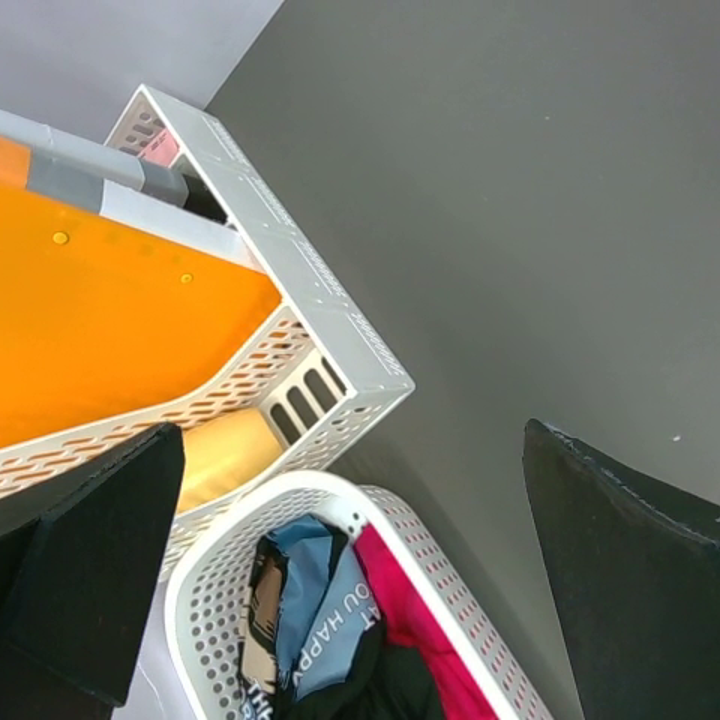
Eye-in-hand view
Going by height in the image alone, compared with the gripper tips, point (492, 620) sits lower.
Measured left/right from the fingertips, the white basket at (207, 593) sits 12 cm to the left.
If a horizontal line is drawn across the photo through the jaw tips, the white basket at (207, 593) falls below it.
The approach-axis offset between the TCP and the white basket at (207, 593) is 8 cm.
